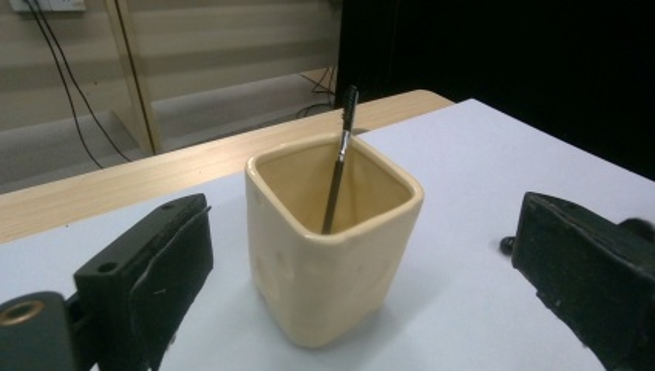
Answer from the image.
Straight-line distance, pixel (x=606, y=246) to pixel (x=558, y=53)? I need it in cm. ~101.8 centimetres
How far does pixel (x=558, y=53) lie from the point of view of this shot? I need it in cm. ~85.5 centimetres
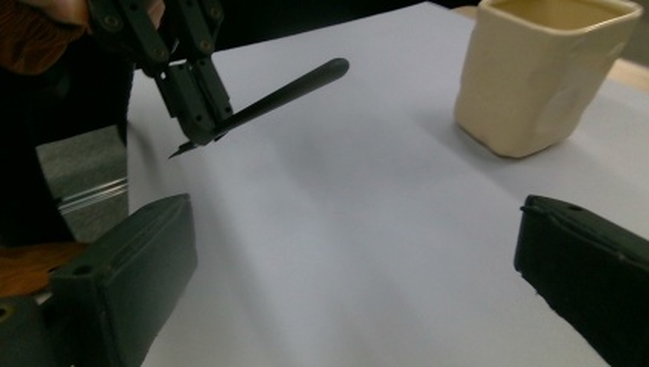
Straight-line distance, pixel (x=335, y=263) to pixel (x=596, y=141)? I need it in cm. ~25.7 centimetres
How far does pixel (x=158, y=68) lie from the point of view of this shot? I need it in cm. ~16.2 centimetres
